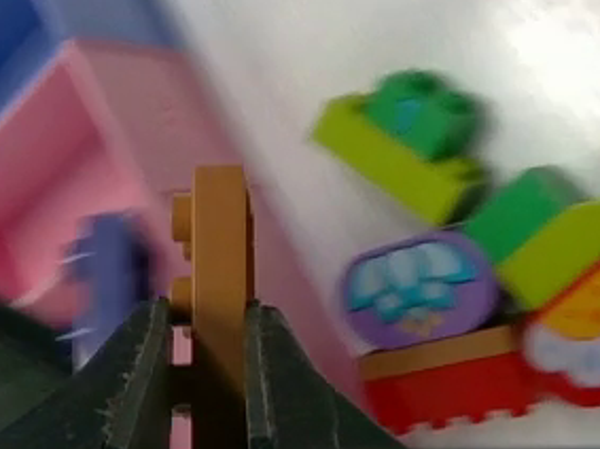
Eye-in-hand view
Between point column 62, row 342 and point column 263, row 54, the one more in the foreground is point column 62, row 342.
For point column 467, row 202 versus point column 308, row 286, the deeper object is point column 308, row 286.
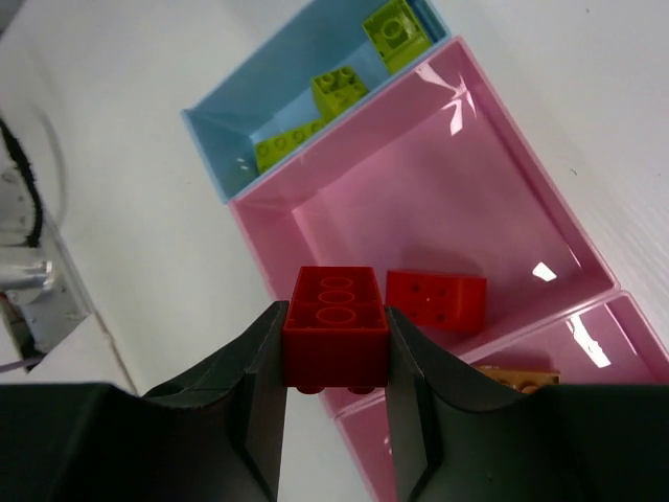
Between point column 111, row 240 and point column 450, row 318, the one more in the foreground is point column 450, row 318.
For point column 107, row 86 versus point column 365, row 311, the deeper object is point column 107, row 86.
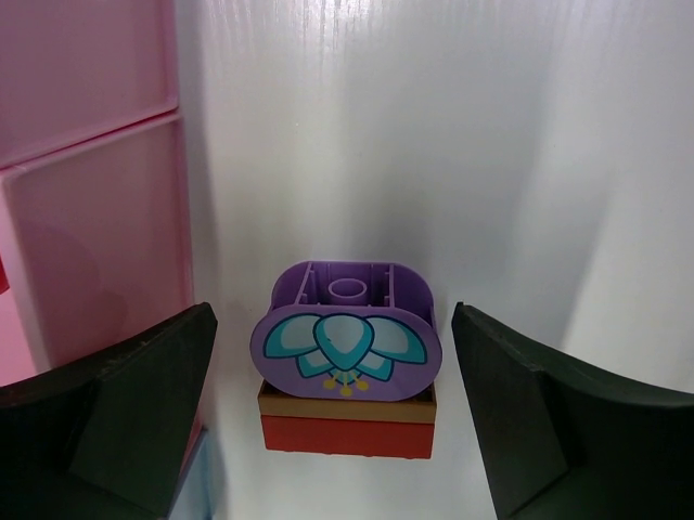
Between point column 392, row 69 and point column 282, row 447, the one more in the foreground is point column 392, row 69.
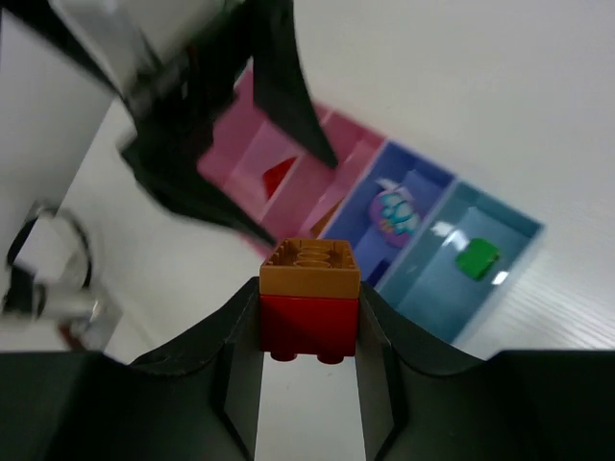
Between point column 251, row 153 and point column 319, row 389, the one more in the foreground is point column 319, row 389.
